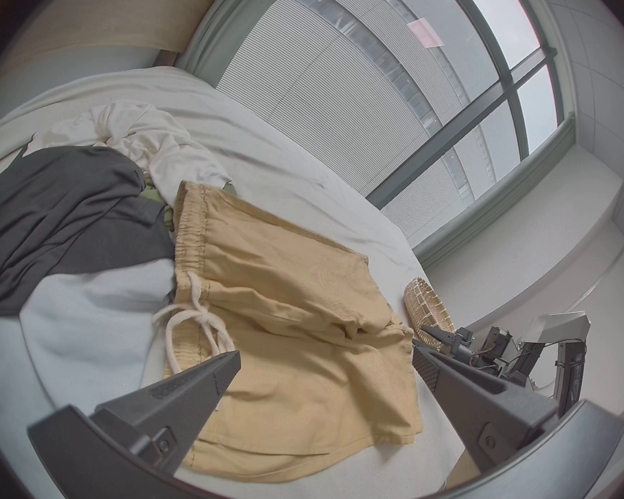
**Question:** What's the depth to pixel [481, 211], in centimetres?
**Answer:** Roughly 132 cm from the viewpoint.

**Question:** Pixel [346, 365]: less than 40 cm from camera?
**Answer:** yes

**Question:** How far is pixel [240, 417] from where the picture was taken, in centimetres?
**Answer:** 13 cm, roughly.

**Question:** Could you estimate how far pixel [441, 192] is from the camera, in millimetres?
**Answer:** It's about 1359 mm away.

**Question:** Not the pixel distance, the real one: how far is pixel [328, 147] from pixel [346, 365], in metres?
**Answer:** 1.24 m or so.

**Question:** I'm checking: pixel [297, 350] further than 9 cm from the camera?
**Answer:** yes

